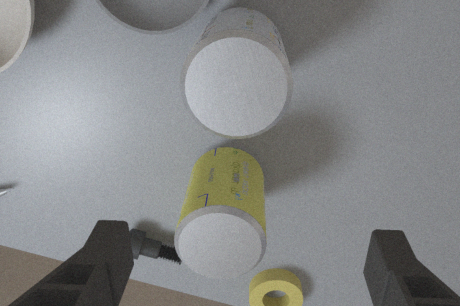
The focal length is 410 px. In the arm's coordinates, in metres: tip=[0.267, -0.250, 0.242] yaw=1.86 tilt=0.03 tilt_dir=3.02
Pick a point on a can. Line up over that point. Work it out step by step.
Can: at (237, 75)
Going straight down, the gripper lands at: (250, 101)
Error right in the image ≈ -0.009 m
Error up in the image ≈ 0.017 m
Image right, in the arm's axes = (cos(yaw), sin(yaw)) = (cos(1.86), sin(1.86)) = (-0.285, 0.958)
Image up, in the arm's axes = (-sin(yaw), cos(yaw)) = (-0.958, -0.285)
Move = error right × image right + error up × image up = -0.009 × (-0.285, 0.958) + 0.017 × (-0.958, -0.285) = (-0.014, -0.013) m
New position = tip + move = (0.267, -0.250) + (-0.014, -0.013) = (0.253, -0.263) m
Distance to move = √((-0.014)² + (-0.013)²) = 0.019 m
Lined up to begin with (within 0.02 m)? 0.019 < 0.02, so yes
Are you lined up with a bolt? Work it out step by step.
Bolt: at (151, 247)
Going straight down, the gripper lands at: (250, 101)
Error right in the image ≈ -0.103 m
Error up in the image ≈ -0.198 m
Image right, in the arm's axes = (cos(yaw), sin(yaw)) = (cos(1.86), sin(1.86)) = (-0.285, 0.958)
Image up, in the arm's axes = (-sin(yaw), cos(yaw)) = (-0.958, -0.285)
Move = error right × image right + error up × image up = -0.103 × (-0.285, 0.958) + (-0.198) × (-0.958, -0.285) = (0.219, -0.042) m
New position = tip + move = (0.267, -0.250) + (0.219, -0.042) = (0.486, -0.292) m
Distance to move = √(0.219² + (-0.042)²) = 0.223 m
Lined up (within 0.02 m)? 0.223 ≥ 0.02, so no
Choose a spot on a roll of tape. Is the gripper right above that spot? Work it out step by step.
Roll of tape: at (275, 282)
Going straight down, the gripper lands at: (250, 101)
Error right in the image ≈ 0.033 m
Error up in the image ≈ -0.248 m
Image right, in the arm's axes = (cos(yaw), sin(yaw)) = (cos(1.86), sin(1.86)) = (-0.285, 0.958)
Image up, in the arm's axes = (-sin(yaw), cos(yaw)) = (-0.958, -0.285)
Move = error right × image right + error up × image up = 0.033 × (-0.285, 0.958) + (-0.248) × (-0.958, -0.285) = (0.228, 0.102) m
New position = tip + move = (0.267, -0.250) + (0.228, 0.102) = (0.495, -0.148) m
Distance to move = √(0.228² + 0.102²) = 0.250 m
Lined up (within 0.02 m)? 0.250 ≥ 0.02, so no
